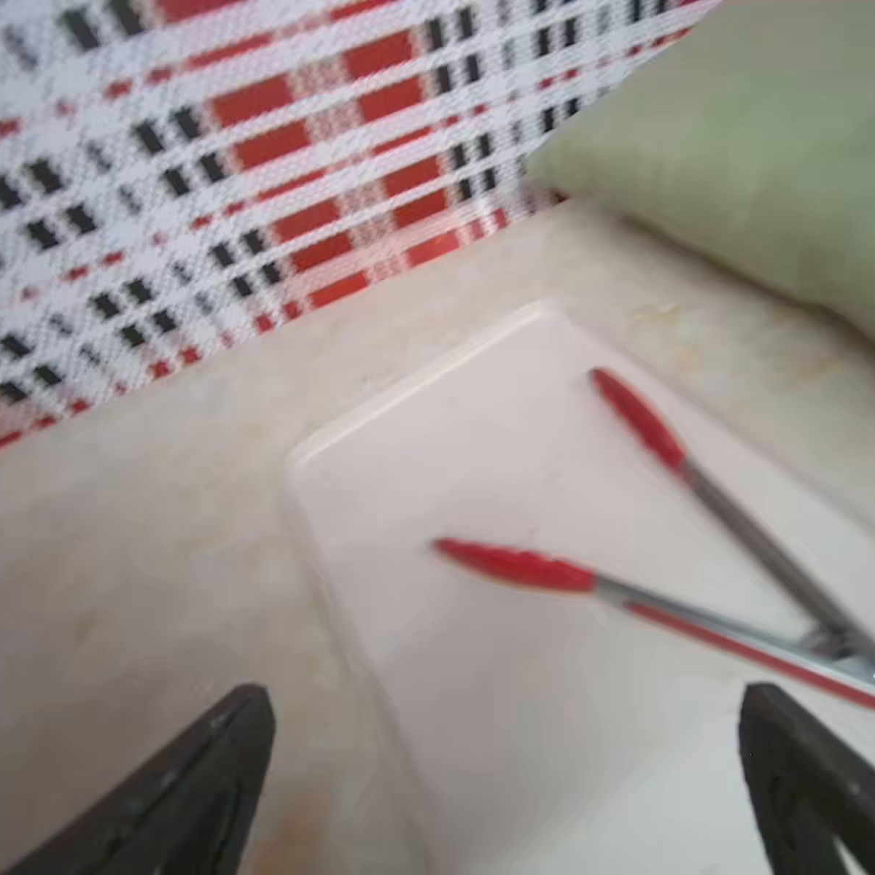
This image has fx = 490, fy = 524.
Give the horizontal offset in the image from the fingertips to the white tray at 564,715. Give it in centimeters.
From here, 3.1 centimeters to the right.
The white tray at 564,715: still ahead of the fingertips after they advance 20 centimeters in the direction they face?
No.
